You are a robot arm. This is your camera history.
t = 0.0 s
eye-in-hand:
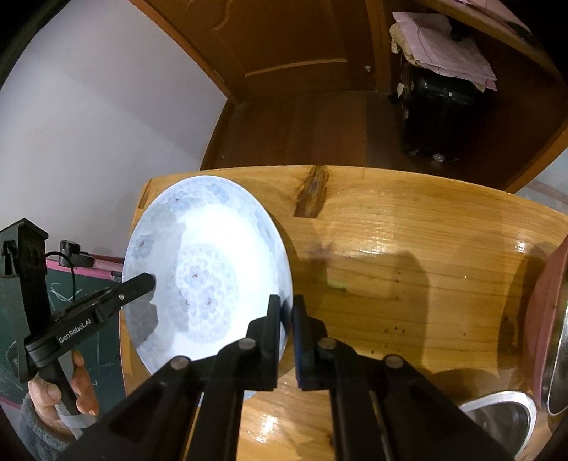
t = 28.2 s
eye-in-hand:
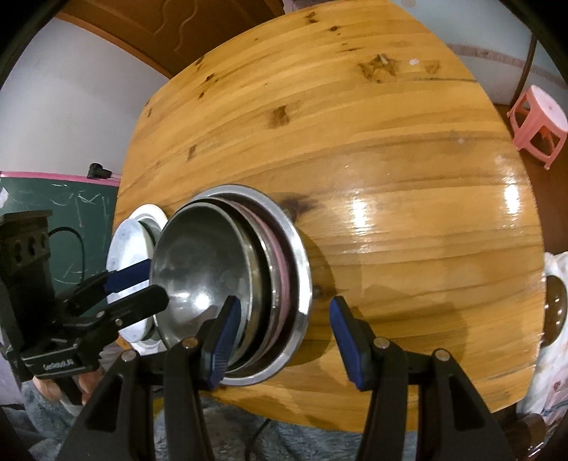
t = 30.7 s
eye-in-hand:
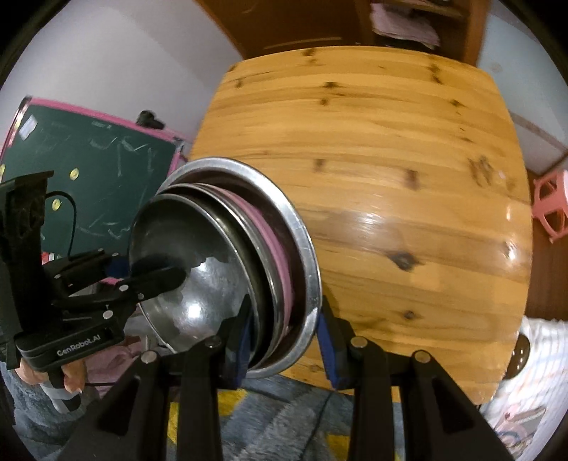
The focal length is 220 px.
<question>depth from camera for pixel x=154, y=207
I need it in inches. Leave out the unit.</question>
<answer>4.8</answer>
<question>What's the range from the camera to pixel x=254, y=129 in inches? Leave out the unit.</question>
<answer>14.1</answer>
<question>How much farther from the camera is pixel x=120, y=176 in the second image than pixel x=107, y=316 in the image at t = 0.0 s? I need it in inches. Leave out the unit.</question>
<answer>18.6</answer>
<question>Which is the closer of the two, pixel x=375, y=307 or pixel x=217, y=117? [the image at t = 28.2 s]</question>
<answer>pixel x=375, y=307</answer>
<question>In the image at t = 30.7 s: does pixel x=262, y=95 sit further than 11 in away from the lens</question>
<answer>Yes</answer>
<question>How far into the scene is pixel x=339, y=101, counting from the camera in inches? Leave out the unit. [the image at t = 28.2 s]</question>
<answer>7.0</answer>
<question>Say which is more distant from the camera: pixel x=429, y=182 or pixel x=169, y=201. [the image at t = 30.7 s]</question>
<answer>pixel x=429, y=182</answer>
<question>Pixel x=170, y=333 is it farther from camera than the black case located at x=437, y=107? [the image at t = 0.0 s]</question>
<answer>No</answer>
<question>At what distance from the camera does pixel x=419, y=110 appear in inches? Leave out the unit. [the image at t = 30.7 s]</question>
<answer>9.9</answer>
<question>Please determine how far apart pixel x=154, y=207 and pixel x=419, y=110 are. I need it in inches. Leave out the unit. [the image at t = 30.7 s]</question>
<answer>15.1</answer>
